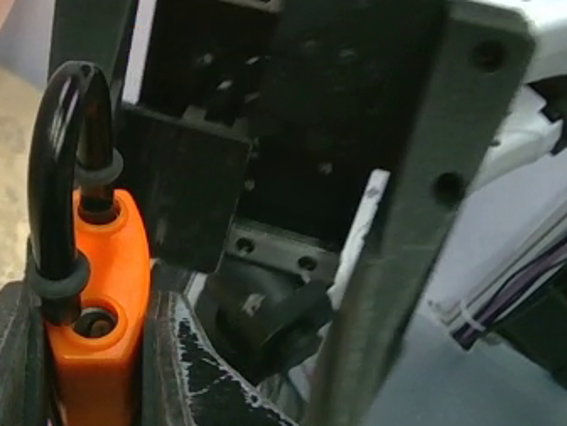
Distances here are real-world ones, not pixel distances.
Prompt: distance between the spot at (x=301, y=63) and the spot at (x=240, y=144)? Round it.
Response: 3 centimetres

Prompt: distance between the spot at (x=221, y=406) and the spot at (x=427, y=181)? Round it.
Response: 11 centimetres

Prompt: distance between the spot at (x=203, y=29) and the spot at (x=323, y=200)? Round it.
Response: 6 centimetres

Prompt: Camera distance of the spot at (x=454, y=386)? Round it.
Response: 79 centimetres

Prompt: Camera-to-spot at (x=323, y=200) range? Round it.
Response: 22 centimetres

Prompt: How far into the scene is the spot at (x=221, y=406), counting from the camera? Round it.
Response: 9 centimetres

Prompt: What's the camera's distance to the spot at (x=240, y=144)? Round it.
Response: 21 centimetres

